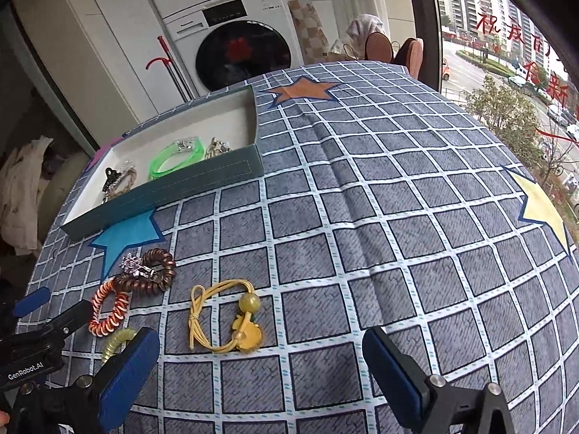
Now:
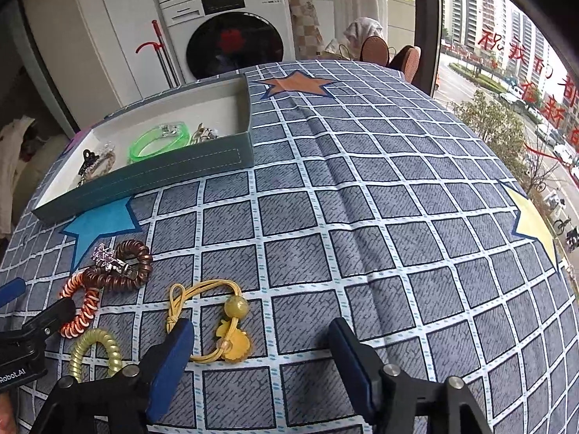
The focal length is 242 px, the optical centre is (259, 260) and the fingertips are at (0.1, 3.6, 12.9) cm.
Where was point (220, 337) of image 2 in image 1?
[235, 330]
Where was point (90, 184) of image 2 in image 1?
[114, 200]
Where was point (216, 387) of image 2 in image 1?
[232, 375]
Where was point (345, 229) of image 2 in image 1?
[348, 227]
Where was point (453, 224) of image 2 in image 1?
[456, 215]
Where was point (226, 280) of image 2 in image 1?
[241, 280]
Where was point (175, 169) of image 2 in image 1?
[192, 182]
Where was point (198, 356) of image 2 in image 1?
[216, 347]
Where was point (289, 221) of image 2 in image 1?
[297, 224]
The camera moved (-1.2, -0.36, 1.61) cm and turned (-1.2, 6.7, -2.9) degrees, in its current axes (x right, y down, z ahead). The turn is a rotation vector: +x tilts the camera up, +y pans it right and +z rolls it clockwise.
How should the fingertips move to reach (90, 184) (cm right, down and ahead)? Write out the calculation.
Match in image 1: (114, 200)
Lens distortion: too large to triangulate
Estimated depth ≈ 18.9 cm
Right of the camera ≈ -17.0 cm
Down from the camera ≈ -7.7 cm
Offset = (right, down, depth) - fingertips = (-17.0, -7.7, 18.9) - (0.1, 3.6, 12.9) = (-17.1, -11.3, 6.0) cm
Would closing now pinch that exact spot? no
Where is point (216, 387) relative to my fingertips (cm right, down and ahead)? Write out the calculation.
Match in image 1: (232, 375)
Lens distortion: too large to triangulate
Estimated depth ≈ 11.7 cm
Right of the camera ≈ -2.3 cm
Down from the camera ≈ 6.9 cm
Offset = (right, down, depth) - fingertips = (-2.3, 6.9, 11.7) - (0.1, 3.6, 12.9) = (-2.4, 3.3, -1.2) cm
Would closing now pinch that exact spot? no
